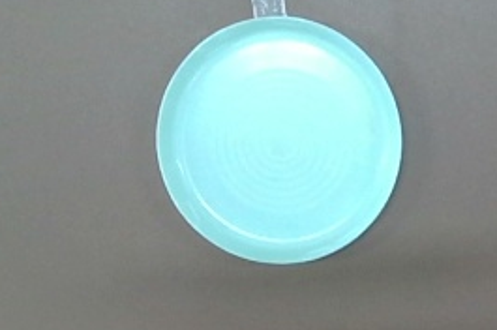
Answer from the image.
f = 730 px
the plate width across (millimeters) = 186
